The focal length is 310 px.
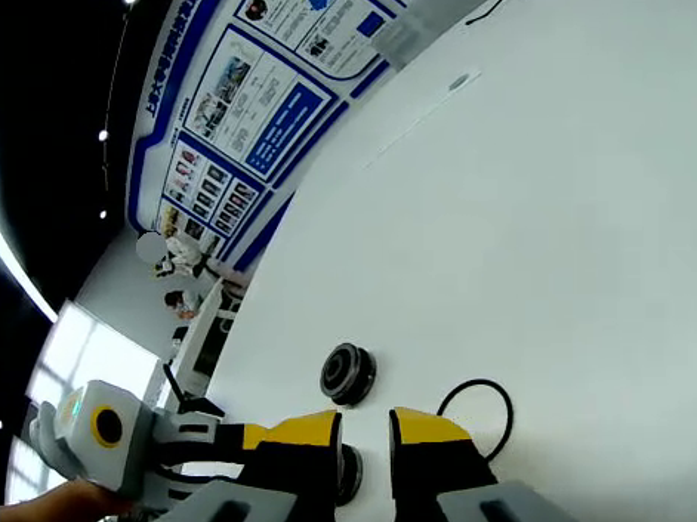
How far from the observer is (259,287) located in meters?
0.688

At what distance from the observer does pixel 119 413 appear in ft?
0.481

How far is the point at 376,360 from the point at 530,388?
4.63 inches

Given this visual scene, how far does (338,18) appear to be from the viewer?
1629mm

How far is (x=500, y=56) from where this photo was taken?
0.319 m

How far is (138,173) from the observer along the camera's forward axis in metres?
3.064

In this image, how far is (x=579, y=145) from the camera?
14.8 centimetres

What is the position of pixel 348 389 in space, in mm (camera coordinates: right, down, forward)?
(-1, 83, 191)

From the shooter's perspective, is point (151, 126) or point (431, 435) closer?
point (431, 435)

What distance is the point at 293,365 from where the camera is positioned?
0.316 meters

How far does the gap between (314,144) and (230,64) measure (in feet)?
3.297

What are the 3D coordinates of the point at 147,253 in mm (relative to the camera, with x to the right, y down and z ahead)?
(-2587, -100, 3428)

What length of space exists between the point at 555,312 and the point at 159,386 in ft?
14.368

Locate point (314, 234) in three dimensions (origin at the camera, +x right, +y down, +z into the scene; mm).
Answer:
(-59, -46, 537)

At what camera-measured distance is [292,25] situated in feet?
5.593

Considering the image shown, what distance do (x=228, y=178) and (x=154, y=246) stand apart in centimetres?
151.1

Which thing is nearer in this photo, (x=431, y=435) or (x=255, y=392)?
(x=431, y=435)

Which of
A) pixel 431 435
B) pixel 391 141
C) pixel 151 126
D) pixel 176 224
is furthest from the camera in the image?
pixel 176 224

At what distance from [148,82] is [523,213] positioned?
3.234m

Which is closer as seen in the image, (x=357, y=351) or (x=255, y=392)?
(x=357, y=351)

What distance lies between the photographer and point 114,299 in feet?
11.227

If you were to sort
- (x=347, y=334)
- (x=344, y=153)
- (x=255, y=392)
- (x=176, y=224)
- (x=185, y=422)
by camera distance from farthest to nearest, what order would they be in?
(x=176, y=224) > (x=344, y=153) > (x=255, y=392) > (x=347, y=334) > (x=185, y=422)

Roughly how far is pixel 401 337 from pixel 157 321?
14.545 feet
